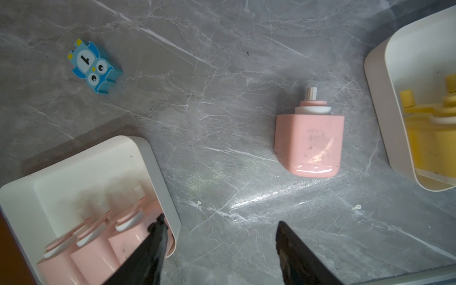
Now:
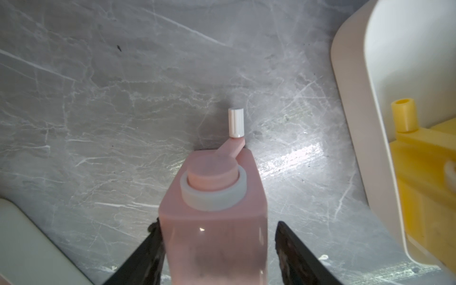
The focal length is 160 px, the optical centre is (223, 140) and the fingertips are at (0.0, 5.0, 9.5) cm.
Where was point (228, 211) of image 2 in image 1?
[327, 114]
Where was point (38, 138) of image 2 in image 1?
[182, 100]
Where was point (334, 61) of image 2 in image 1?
[366, 69]
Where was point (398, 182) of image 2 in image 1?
[407, 130]
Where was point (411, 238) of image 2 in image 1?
[417, 167]
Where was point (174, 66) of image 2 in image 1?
[275, 65]
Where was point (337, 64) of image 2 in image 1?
[367, 70]
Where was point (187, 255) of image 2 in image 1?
[306, 135]
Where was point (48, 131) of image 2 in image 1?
[191, 95]
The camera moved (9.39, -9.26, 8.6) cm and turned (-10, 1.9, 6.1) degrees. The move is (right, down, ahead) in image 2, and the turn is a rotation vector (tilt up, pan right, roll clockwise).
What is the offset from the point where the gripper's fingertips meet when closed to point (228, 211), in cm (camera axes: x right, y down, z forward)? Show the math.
Match in image 1: (327, 114)
Lens distortion: small
Without the rotation = (327, 114) rotated by (10, -1.9, -6.1) degrees = (320, 74)
Parallax in y = 74 − 211 = -137 px
Pixels from centre = 74 − 140 = -66 px
Depth = (focal length × move down − pixels from centre × move ahead) ÷ parallax = (160 × (-9.26) − (-66) × 8.6) ÷ (-137) = (-1481.6 − (-567.6)) ÷ (-137) = -914 ÷ (-137) = 6.7 cm
Right of the camera ≈ 0.2 cm
Down from the camera ≈ 2.8 cm
From the fingertips = (right, down, depth) − fingertips = (0.2, 2.8, 6.7) − (0.0, 5.0, 9.5) = (0.2, -2.2, -2.8) cm
Between the fingers? no
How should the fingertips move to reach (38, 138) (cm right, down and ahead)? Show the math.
Match in image 1: (182, 100)
Lens distortion: small
Without the rotation = (182, 100) rotated by (10, -1.9, -6.1) degrees = (168, 73)
Parallax in x = 168 − 38 = 130 px
Pixels from centre = 168 − 223 = -55 px
Depth = (focal length × move right − pixels from centre × move ahead) ÷ parallax = (160 × 9.39 − (-55) × 8.6) ÷ 130 = (1502.4 − (-473)) ÷ 130 = 1975.4 ÷ 130 = 15.2 cm
Right of the camera = (x − centre x) × depth ÷ focal length = (38 − 223) × 15.2 ÷ 160 = -17.6 cm
Down from the camera = (y − centre y) × depth ÷ focal length = (138 − 140) × 15.2 ÷ 160 = -0.2 cm
From the fingertips = (right, down, depth) − fingertips = (-17.6, -0.2, 15.2) − (0.0, 5.0, 9.5) = (-17.6, -5.2, 5.7) cm
Between the fingers? no
